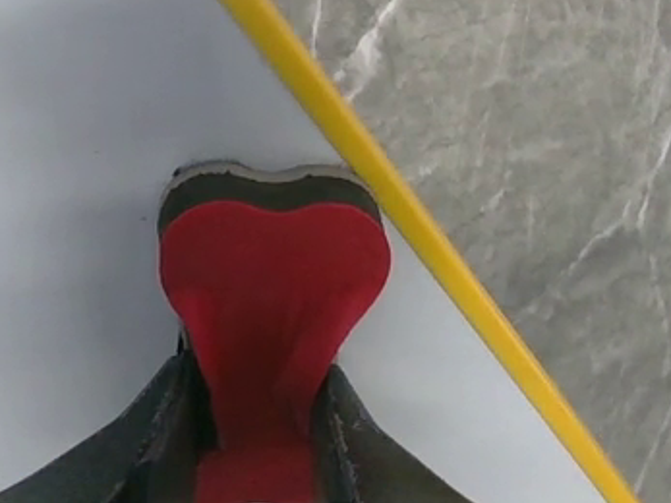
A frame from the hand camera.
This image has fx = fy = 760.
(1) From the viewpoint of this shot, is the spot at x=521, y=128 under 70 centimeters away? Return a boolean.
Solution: true
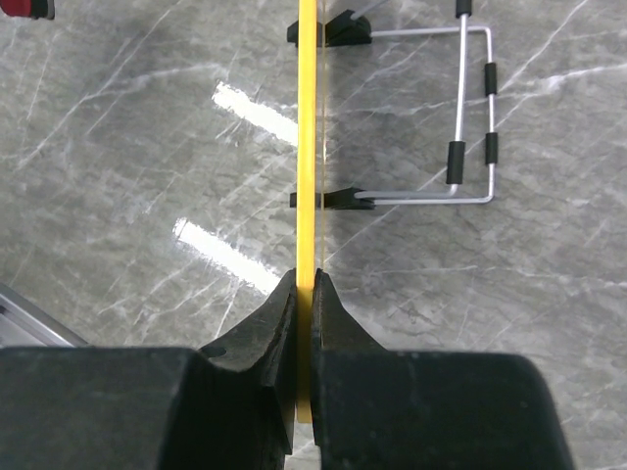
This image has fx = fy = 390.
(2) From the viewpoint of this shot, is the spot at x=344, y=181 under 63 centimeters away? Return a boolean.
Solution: true
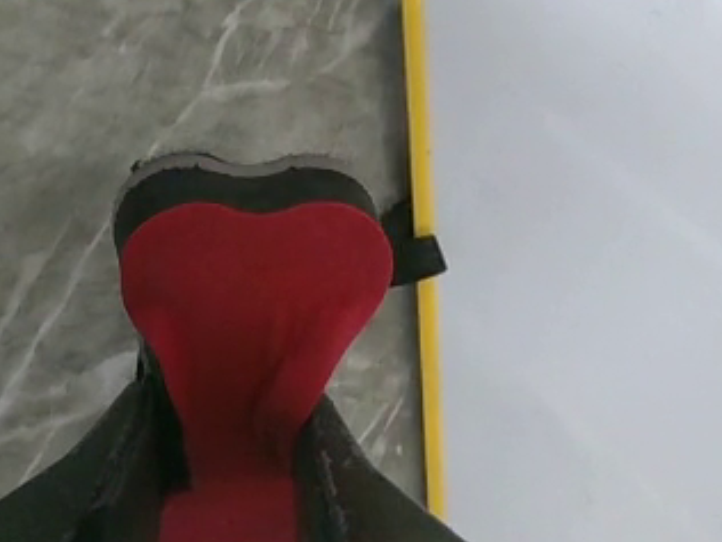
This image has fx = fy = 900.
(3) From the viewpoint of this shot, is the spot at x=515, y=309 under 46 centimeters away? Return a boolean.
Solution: true
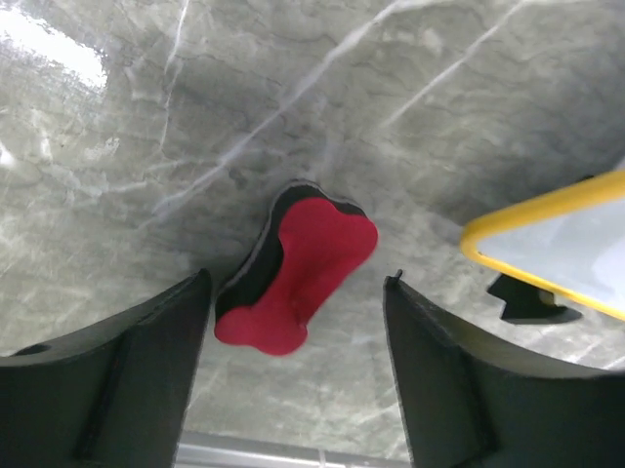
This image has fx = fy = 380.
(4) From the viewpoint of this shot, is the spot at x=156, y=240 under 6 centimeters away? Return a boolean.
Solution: false
